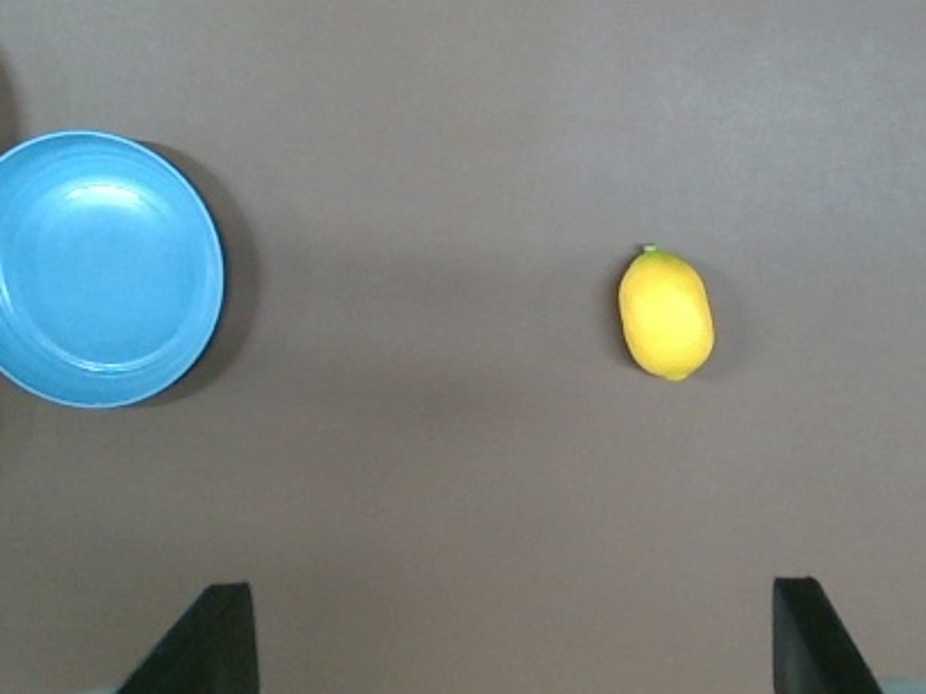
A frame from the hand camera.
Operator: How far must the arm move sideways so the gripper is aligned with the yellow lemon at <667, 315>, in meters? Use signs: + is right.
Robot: +0.074
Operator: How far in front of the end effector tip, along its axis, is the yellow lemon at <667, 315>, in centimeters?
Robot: 39.7
